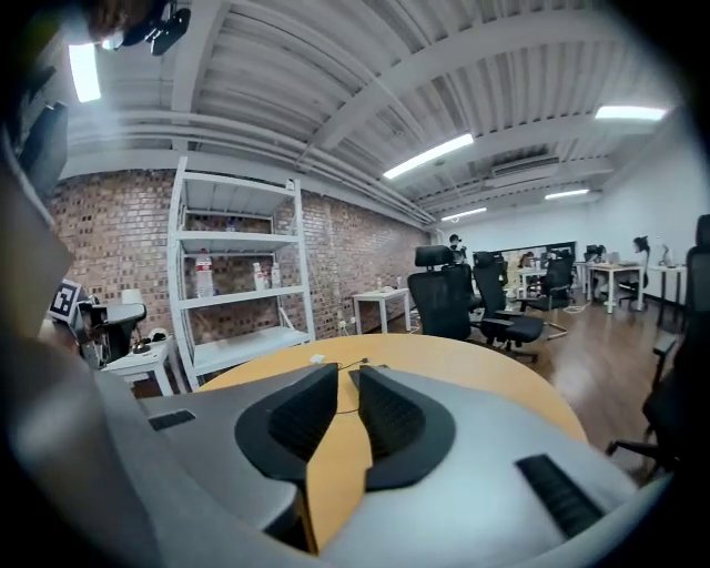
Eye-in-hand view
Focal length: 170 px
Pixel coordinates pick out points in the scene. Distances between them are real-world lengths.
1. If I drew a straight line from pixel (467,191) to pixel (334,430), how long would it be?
It comes to 13.5 feet.
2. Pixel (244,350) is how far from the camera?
Around 3.3 feet.
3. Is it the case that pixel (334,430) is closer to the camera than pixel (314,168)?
Yes
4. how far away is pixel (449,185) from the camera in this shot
Around 9.9 feet.
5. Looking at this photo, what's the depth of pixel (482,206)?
Its depth is about 10.5 feet.
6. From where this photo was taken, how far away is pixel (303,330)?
I'd say 6.2 feet.
